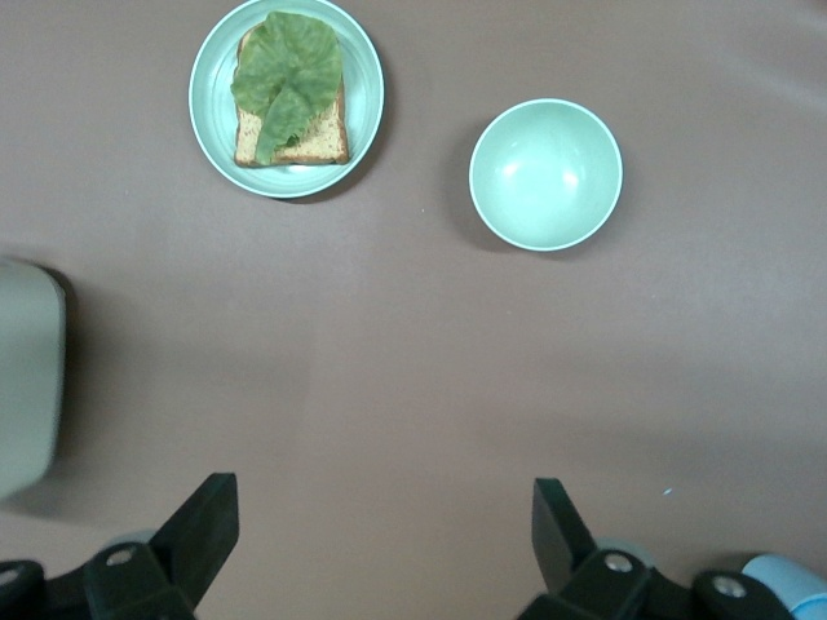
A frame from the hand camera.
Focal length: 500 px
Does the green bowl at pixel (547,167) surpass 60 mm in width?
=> Yes
